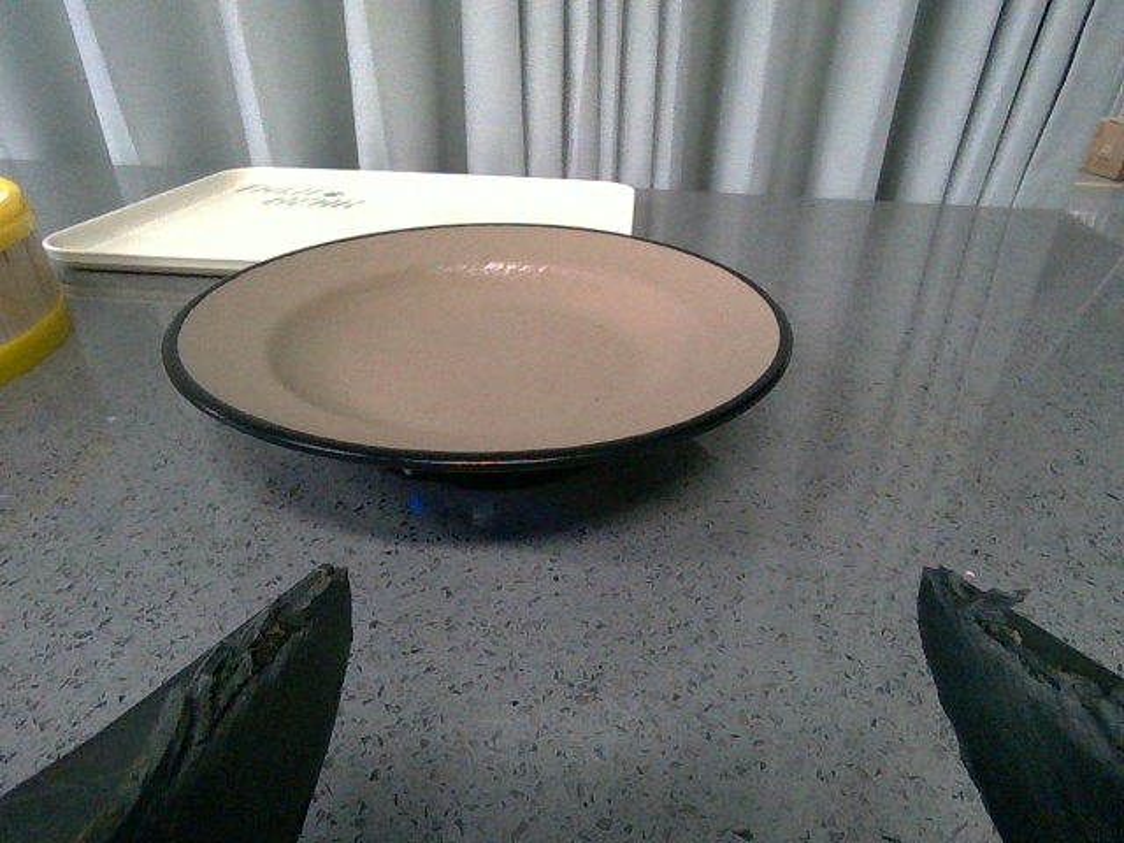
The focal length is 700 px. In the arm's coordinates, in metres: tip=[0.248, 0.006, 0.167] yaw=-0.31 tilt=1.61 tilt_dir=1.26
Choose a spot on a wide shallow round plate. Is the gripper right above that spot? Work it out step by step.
Wide shallow round plate: pixel (459, 346)
Spot straight below the gripper: below the image
Gap right in the image ~ -0.054 m
Gap up in the image ~ 0.211 m
Image right, in the arm's axes = (cos(yaw), sin(yaw)) = (cos(-0.31), sin(-0.31)) = (0.952, -0.305)
Image up, in the arm's axes = (-sin(yaw), cos(yaw)) = (0.305, 0.952)
Move = gap right * image right + gap up * image up = -0.054 * (0.952, -0.305) + 0.211 * (0.305, 0.952) = (0.013, 0.217) m
Goal = tip + move = (0.248, 0.006) + (0.013, 0.217) = (0.261, 0.223) m
Distance to move = sqrt(0.013**2 + 0.217**2) = 0.217 m
Lined up (within 0.02 m)? 0.217 >= 0.02, so no
